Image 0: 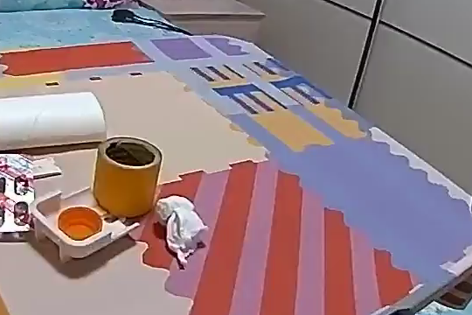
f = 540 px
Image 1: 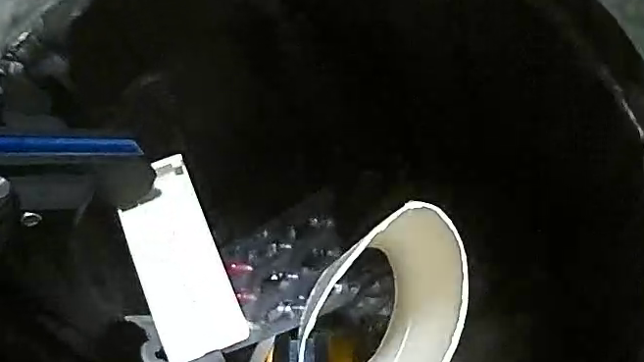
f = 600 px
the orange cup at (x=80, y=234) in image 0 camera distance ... 35.9 cm.
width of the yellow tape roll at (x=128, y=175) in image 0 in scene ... 4.7 cm.
